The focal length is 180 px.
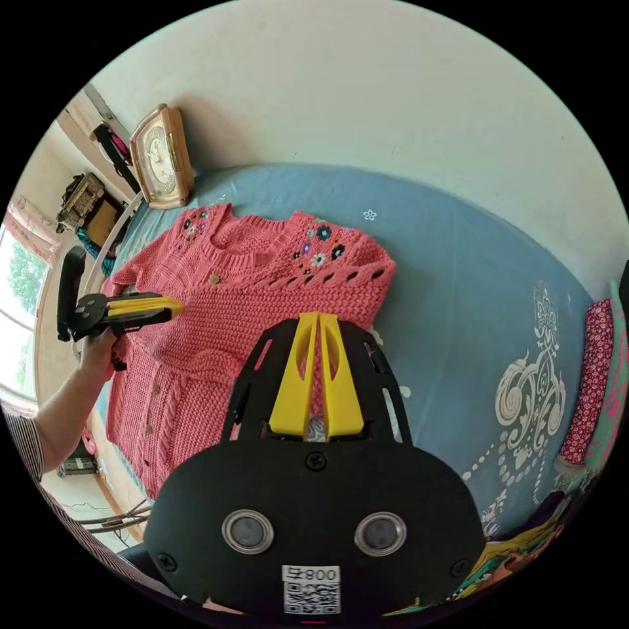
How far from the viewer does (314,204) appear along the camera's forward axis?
28.1cm

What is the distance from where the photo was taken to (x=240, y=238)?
11.34 inches

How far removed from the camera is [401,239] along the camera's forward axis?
234mm

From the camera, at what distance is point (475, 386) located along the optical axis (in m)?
0.172

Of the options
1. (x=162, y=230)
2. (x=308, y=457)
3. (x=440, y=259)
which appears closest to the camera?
(x=308, y=457)

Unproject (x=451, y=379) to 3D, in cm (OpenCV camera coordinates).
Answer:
(16.5, 7.2, 18.2)

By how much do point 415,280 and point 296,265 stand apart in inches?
6.37

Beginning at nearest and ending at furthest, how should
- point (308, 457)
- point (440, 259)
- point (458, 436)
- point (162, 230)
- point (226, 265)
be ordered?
point (308, 457), point (458, 436), point (440, 259), point (226, 265), point (162, 230)

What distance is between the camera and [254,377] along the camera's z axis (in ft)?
0.249

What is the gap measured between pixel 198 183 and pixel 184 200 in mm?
91

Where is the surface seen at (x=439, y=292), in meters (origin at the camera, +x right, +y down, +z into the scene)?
(0.160, -0.036, 0.207)

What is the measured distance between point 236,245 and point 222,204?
0.177 metres

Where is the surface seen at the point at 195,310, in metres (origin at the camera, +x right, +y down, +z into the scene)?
(-0.187, -0.014, 0.248)

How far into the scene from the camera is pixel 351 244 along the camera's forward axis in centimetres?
22.2

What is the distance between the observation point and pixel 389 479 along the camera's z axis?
39 mm

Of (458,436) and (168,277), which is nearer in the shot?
(458,436)

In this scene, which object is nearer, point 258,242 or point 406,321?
point 406,321

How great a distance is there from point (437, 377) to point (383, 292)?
4.80 inches

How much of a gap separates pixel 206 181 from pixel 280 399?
64.2 cm

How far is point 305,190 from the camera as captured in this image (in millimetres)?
294

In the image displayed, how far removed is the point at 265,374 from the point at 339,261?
0.596 feet

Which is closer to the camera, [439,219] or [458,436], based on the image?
[458,436]

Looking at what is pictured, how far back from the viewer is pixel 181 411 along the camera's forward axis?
23.0 cm
